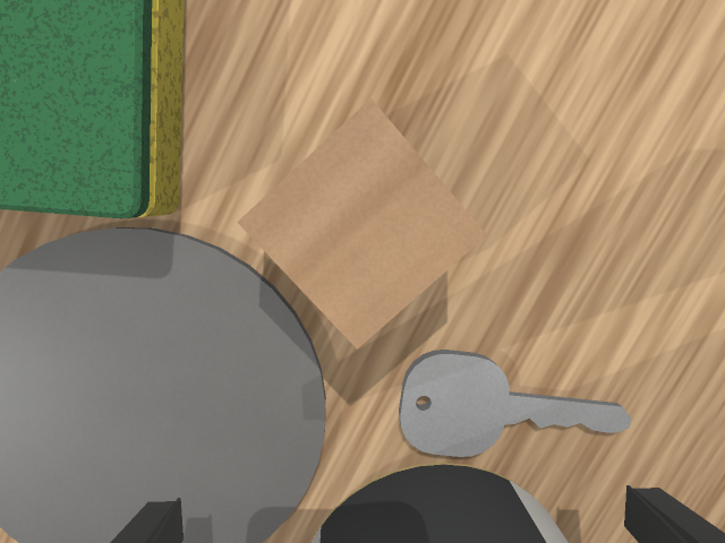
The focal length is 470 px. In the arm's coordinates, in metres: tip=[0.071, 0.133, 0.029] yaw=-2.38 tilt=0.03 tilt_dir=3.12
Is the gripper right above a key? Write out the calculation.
Key: at (484, 405)
Where the gripper would land: (390, 435)
Error right in the picture ≈ 0.024 m
Error up in the picture ≈ 0.009 m
Picture right, in the arm's axes = (cos(yaw), sin(yaw)) = (cos(-2.38), sin(-2.38)) = (-0.724, -0.690)
Picture up, in the arm's axes = (-sin(yaw), cos(yaw)) = (0.690, -0.724)
Move = error right · picture right + error up · picture up = 0.024 · (-0.724, -0.690) + 0.009 · (0.690, -0.724) = (-0.011, -0.023) m
Goal = tip + move = (0.071, 0.133) + (-0.011, -0.023) = (0.060, 0.110) m
Length of the move = √((-0.011)² + (-0.023)²) = 0.025 m
Lined up (within 0.02 m)? 0.025 ≥ 0.02, so no
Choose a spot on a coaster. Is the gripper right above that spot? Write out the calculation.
Coaster: at (151, 390)
Where the gripper would land: (390, 435)
Error right in the picture ≈ -0.059 m
Error up in the picture ≈ 0.016 m
Picture right, in the arm's axes = (cos(yaw), sin(yaw)) = (cos(-2.38), sin(-2.38)) = (-0.724, -0.690)
Picture up, in the arm's axes = (-sin(yaw), cos(yaw)) = (0.690, -0.724)
Move = error right · picture right + error up · picture up = -0.059 · (-0.724, -0.690) + 0.016 · (0.690, -0.724) = (0.054, 0.029) m
Goal = tip + move = (0.071, 0.133) + (0.054, 0.029) = (0.125, 0.162) m
Length of the move = √(0.054² + 0.029²) = 0.061 m
Lined up (within 0.02 m)? 0.061 ≥ 0.02, so no
